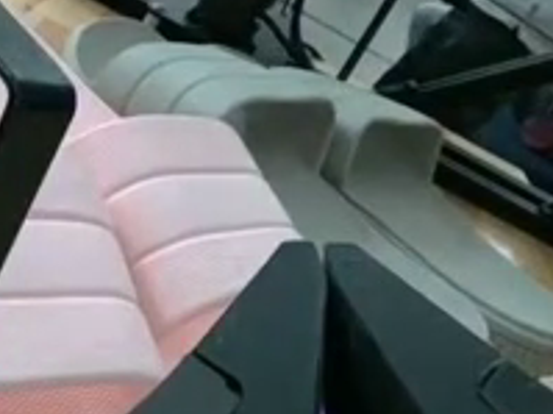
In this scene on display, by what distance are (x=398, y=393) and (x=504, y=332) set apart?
356mm

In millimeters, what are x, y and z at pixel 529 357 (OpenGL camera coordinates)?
(115, -67, -419)

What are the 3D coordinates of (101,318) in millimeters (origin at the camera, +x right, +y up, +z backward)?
(-44, -28, -228)

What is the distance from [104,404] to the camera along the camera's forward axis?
0.708 ft

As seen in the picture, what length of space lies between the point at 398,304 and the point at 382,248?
0.323 m

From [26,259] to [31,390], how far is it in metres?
0.035

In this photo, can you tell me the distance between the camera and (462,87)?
2.466ft

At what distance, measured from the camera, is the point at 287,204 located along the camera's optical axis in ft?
1.328

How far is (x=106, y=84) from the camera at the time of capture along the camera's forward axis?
1.312 feet

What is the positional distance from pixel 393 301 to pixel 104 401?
14.3cm

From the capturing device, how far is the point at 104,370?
218mm

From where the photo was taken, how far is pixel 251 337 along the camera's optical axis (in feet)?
0.259

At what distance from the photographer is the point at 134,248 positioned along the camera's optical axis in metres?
0.270

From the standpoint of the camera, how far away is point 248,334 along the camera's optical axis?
80 millimetres

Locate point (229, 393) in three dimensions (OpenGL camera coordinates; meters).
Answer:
(-0.004, -0.014, -0.069)

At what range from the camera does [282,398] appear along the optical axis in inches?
2.70
